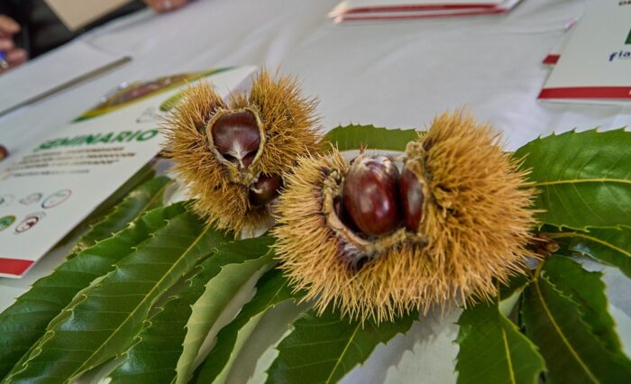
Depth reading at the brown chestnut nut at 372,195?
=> 7.4 inches
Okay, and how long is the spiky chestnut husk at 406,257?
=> 3.7 inches
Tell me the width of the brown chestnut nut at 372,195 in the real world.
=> 0.8 inches
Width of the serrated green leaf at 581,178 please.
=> 1.9 inches
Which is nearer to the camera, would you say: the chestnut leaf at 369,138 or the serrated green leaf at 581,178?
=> the serrated green leaf
